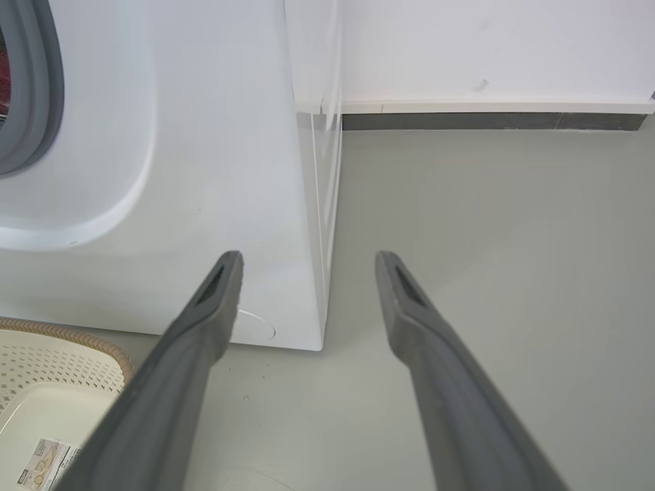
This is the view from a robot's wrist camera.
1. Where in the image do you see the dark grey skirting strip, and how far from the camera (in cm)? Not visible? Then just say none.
(482, 121), 80.1 centimetres
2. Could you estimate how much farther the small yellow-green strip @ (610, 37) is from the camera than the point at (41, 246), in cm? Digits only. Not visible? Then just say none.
none
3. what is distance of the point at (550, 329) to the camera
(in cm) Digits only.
50.0
